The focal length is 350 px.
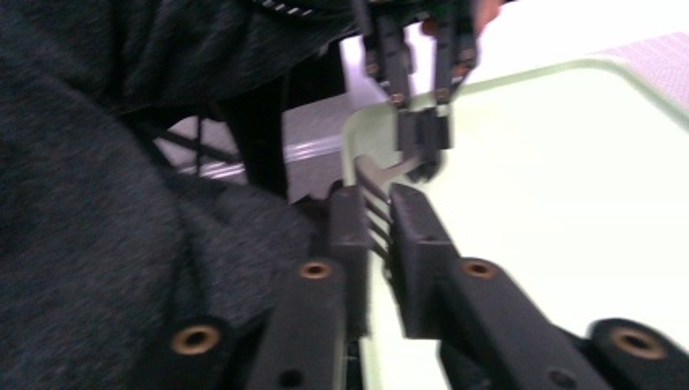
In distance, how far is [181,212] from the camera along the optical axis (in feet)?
0.836

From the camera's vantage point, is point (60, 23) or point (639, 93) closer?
point (60, 23)

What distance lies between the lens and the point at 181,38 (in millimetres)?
290

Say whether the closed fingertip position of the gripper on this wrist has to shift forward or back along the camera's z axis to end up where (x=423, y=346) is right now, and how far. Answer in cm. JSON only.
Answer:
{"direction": "forward", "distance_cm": 9.7}

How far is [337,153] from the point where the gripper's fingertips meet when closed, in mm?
1385

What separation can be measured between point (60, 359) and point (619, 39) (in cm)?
51.3

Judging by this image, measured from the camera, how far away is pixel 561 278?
0.708 feet

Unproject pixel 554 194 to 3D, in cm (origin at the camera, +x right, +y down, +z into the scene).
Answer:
(15.5, 0.0, 25.7)

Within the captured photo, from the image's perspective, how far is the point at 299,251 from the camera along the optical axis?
294 millimetres

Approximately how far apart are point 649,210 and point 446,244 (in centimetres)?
23.6

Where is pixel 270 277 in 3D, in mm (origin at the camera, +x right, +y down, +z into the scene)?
(-49, 55, 237)

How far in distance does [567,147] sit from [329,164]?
119.7cm

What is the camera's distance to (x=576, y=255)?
0.731 ft

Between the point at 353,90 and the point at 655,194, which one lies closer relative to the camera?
the point at 655,194

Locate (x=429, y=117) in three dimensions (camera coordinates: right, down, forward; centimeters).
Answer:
(4.6, -4.1, 18.9)

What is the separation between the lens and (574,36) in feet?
1.260

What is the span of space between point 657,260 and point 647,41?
264mm

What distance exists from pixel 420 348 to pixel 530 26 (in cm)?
39.9

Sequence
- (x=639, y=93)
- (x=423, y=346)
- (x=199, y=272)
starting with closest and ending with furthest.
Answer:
(x=423, y=346) → (x=199, y=272) → (x=639, y=93)

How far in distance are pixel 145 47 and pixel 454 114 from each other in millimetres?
278

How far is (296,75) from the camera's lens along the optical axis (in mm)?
1348

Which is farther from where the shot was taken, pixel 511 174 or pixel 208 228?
pixel 511 174

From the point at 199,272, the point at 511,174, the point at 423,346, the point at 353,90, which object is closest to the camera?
the point at 423,346

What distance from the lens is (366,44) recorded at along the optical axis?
204 mm

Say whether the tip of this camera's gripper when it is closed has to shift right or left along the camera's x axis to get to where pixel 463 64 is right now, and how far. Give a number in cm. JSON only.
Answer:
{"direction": "right", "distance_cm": 5.4}

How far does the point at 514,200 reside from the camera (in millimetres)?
261

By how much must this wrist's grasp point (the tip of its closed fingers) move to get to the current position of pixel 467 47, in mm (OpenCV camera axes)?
(54, -82, 68)
